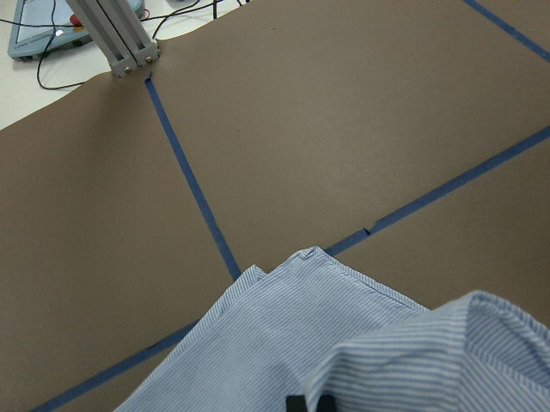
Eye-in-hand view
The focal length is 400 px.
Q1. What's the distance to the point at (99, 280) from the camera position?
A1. 40.6 centimetres

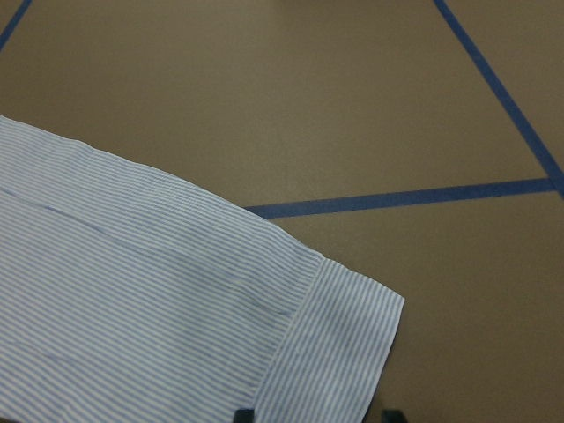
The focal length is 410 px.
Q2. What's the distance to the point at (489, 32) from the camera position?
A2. 33.8 centimetres

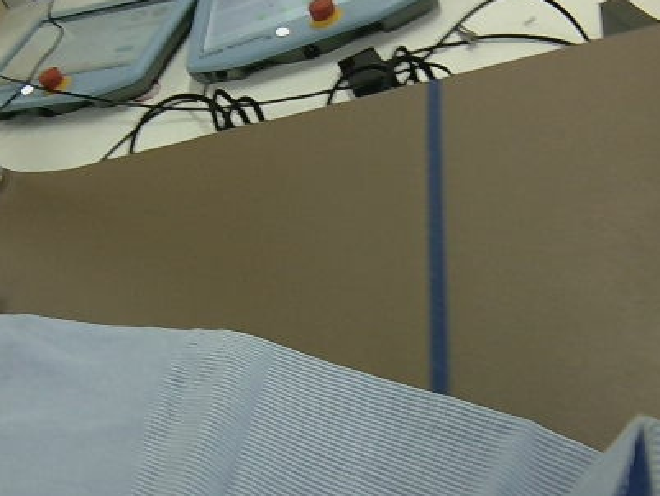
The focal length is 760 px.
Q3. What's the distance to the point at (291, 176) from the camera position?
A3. 53.0 centimetres

